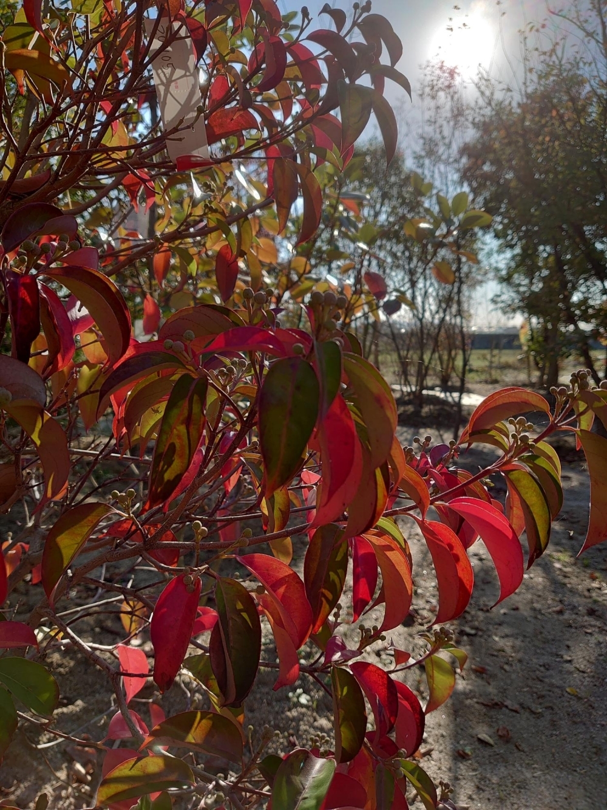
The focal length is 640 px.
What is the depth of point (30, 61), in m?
0.535
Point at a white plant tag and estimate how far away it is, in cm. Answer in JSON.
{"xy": [178, 89], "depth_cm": 55.6}
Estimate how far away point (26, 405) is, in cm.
38.6
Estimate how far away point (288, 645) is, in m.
0.437
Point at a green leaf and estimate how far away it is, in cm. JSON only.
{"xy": [286, 418], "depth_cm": 32.2}
